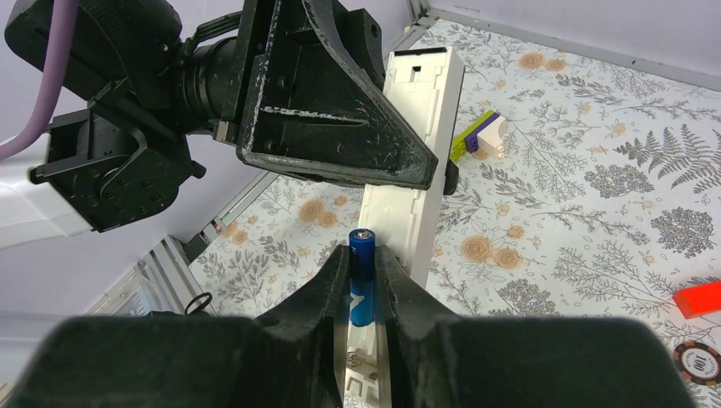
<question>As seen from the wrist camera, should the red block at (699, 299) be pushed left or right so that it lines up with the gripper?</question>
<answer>left</answer>
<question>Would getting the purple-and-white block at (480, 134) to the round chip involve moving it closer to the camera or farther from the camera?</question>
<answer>closer</answer>
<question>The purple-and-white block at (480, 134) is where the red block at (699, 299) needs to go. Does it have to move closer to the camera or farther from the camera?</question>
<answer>farther</answer>
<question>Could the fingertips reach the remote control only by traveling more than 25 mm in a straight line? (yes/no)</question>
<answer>yes</answer>
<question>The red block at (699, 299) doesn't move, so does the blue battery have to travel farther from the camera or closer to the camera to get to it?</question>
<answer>farther</answer>
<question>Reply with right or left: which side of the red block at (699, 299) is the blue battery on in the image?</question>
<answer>left</answer>
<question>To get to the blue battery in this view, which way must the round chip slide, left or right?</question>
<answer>left</answer>
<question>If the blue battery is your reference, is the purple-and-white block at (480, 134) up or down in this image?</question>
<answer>up</answer>
